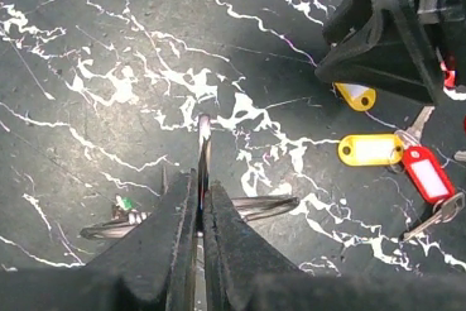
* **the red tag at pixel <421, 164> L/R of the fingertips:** right
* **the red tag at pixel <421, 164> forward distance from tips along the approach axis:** 4.8 in
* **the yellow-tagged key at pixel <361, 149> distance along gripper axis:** 5.1 in
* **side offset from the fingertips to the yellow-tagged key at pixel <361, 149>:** right by 4.4 in
